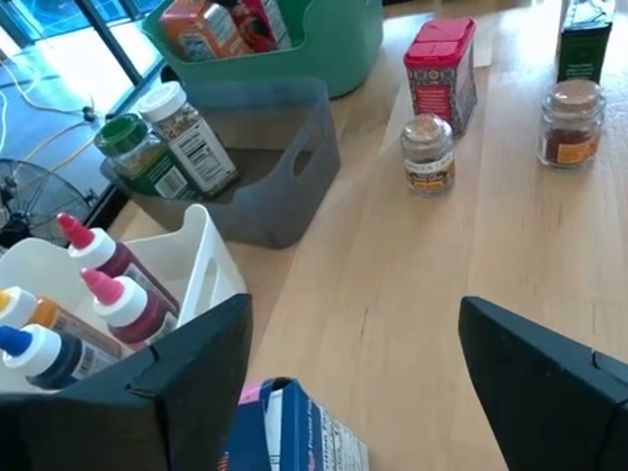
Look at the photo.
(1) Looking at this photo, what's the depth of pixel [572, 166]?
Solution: It's roughly 324 millimeters from the lens.
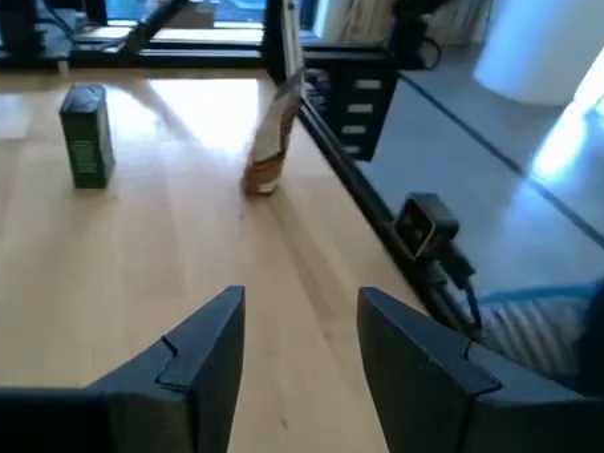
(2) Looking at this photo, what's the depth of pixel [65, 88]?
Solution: It's roughly 538 millimeters from the lens.
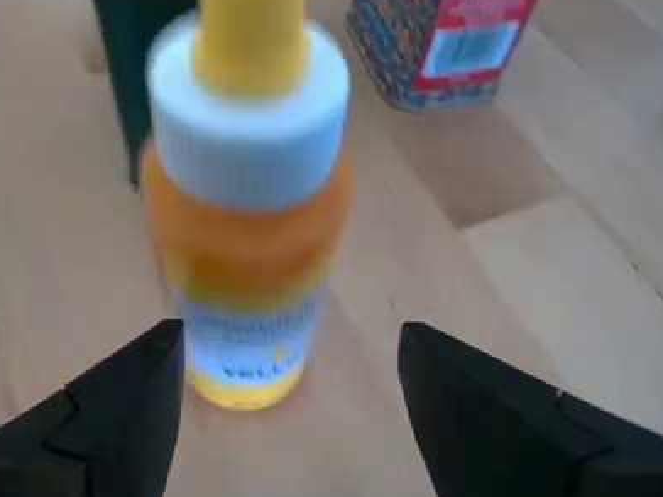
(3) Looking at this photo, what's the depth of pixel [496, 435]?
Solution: It's roughly 77 millimeters from the lens.
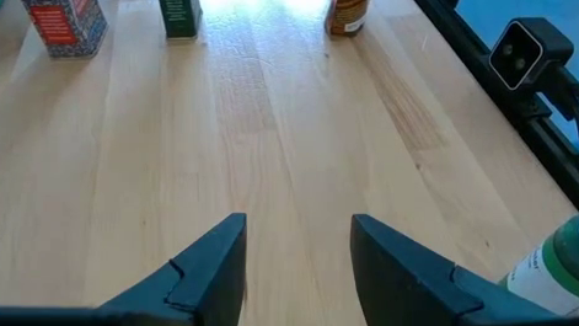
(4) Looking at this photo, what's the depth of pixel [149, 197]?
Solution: It's roughly 277 millimeters from the lens.
